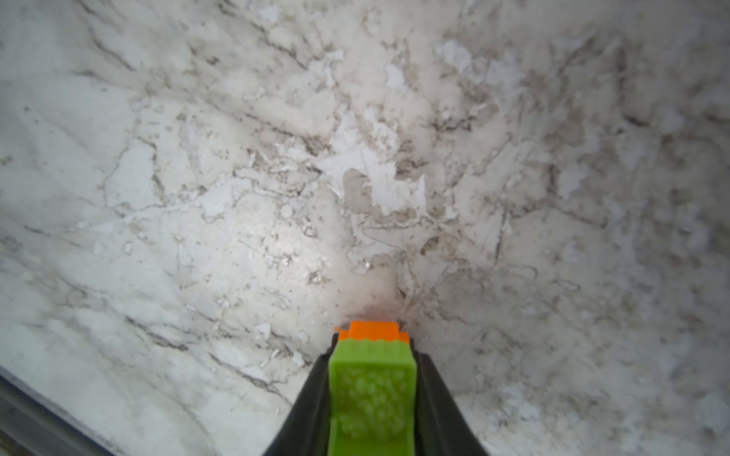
jaw tip to the green-and-orange truck seen at (372, 379) distance = 20 mm.
